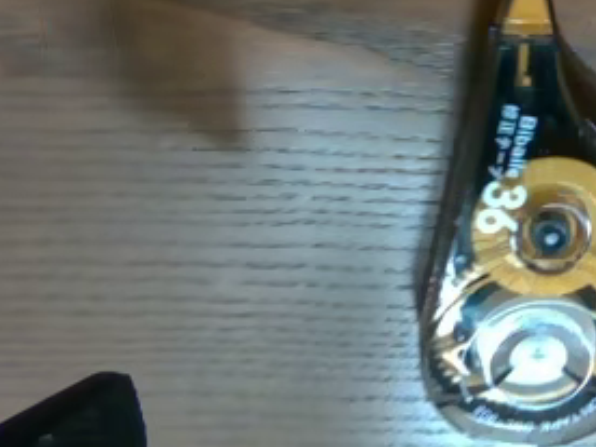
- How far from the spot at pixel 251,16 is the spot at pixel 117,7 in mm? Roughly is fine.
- The vector from the spot at pixel 117,7 to the spot at pixel 251,16 has a length of 22 millimetres.
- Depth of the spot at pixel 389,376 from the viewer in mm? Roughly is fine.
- Relative to the camera, the spot at pixel 389,376 sits at a depth of 158 millimetres.
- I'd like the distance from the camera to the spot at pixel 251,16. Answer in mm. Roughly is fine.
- The depth of the spot at pixel 251,16 is 123 millimetres.
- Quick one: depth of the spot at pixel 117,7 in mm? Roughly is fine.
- In this image, the depth of the spot at pixel 117,7 is roughly 125 millimetres.
